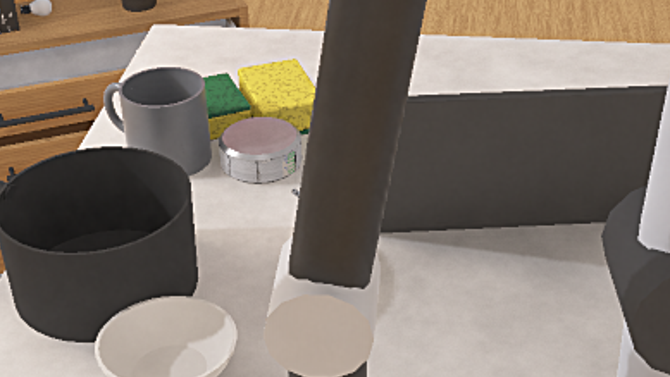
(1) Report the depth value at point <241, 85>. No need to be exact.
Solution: Around 1375 mm.
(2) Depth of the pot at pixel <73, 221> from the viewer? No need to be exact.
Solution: Around 1162 mm.
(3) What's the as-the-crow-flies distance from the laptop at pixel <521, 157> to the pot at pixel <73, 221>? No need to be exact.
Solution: Around 428 mm.
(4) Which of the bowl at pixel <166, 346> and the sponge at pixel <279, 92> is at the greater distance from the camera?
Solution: The sponge.
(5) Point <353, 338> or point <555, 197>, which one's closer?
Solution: Point <353, 338>.
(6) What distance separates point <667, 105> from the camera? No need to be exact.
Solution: Around 715 mm.
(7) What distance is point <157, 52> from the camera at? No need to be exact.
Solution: Around 1507 mm.
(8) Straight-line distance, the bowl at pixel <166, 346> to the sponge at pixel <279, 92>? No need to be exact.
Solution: Around 392 mm.
